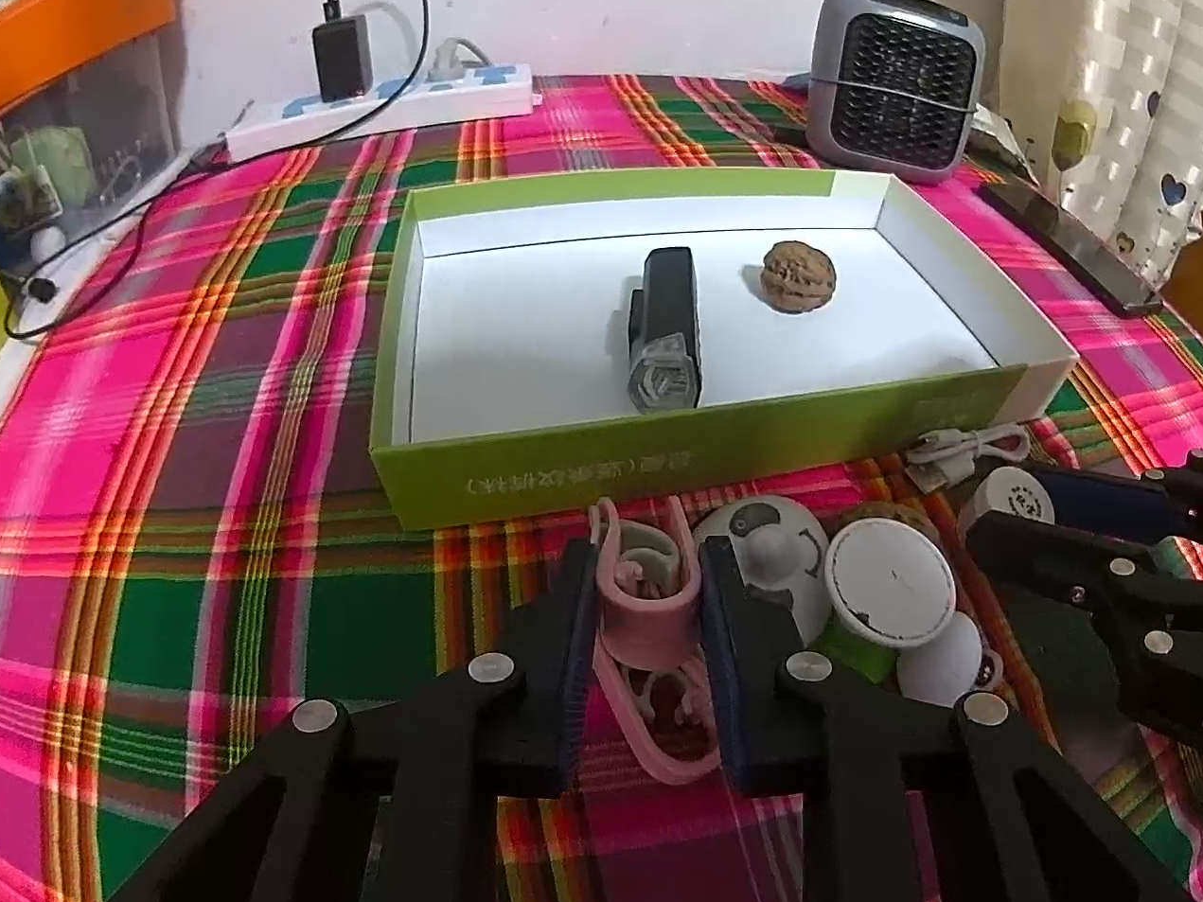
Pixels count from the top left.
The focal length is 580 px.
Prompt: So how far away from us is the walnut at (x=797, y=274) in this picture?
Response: around 21.8 cm

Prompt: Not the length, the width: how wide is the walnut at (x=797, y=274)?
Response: around 3.2 cm

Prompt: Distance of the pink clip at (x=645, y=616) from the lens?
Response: around 10.6 cm

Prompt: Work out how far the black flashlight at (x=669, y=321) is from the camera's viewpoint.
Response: around 18.2 cm

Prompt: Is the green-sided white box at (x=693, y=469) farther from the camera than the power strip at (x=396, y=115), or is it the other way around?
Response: the power strip

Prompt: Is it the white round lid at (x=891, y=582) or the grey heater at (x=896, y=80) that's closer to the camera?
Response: the white round lid

